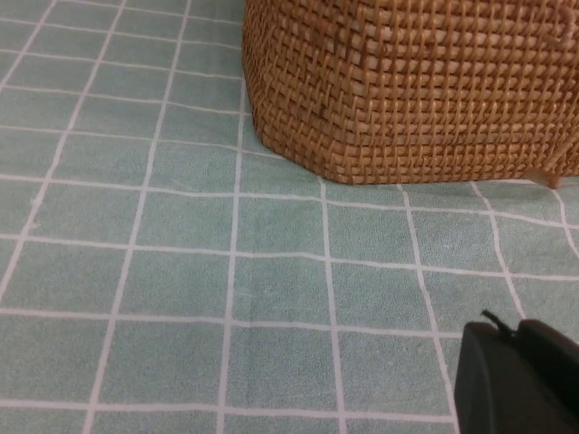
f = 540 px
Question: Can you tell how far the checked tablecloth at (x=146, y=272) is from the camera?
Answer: Roughly 9.7 in from the viewpoint.

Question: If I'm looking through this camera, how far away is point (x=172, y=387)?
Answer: 8.2 in or so.

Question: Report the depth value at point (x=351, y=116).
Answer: 11.1 in from the camera.

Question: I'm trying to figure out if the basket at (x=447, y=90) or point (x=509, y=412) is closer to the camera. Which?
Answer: Point (x=509, y=412), I think.

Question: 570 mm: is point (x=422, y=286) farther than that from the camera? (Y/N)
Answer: N

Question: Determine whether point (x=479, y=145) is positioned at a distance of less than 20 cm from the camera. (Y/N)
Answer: N

